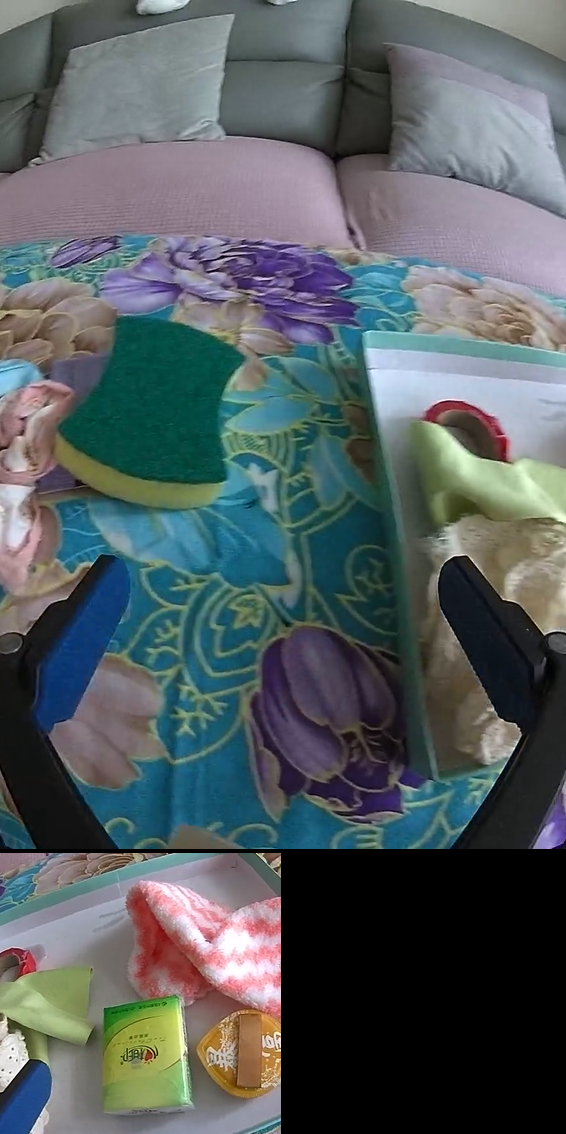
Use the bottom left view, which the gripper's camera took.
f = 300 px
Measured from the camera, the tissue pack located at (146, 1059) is 15 centimeters away.
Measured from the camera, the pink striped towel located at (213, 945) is 16 centimeters away.
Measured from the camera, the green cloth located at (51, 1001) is 20 centimeters away.
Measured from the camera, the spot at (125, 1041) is 16 centimeters away.
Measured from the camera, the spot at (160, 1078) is 15 centimeters away.
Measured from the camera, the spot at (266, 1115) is 14 centimeters away.
